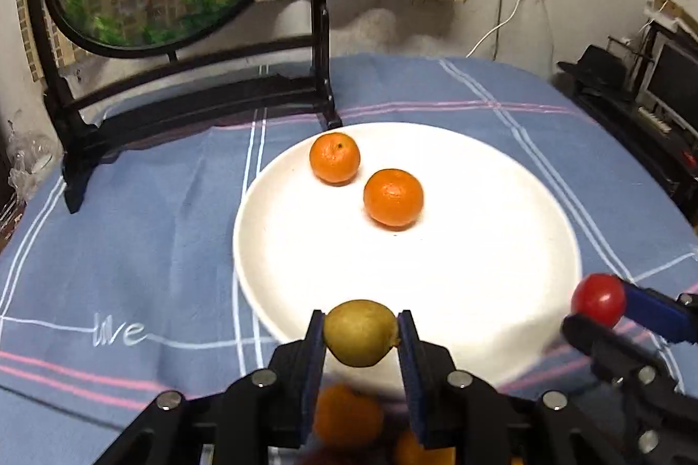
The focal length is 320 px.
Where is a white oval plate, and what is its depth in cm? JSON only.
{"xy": [485, 271], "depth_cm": 22.2}
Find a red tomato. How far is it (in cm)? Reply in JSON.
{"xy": [598, 297], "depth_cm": 10.5}
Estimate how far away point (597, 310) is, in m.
0.104
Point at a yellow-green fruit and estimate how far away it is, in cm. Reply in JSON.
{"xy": [358, 330], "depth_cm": 10.4}
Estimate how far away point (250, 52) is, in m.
0.294
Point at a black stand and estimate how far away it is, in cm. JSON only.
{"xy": [257, 96], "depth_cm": 33.5}
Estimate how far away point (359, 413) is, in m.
0.136
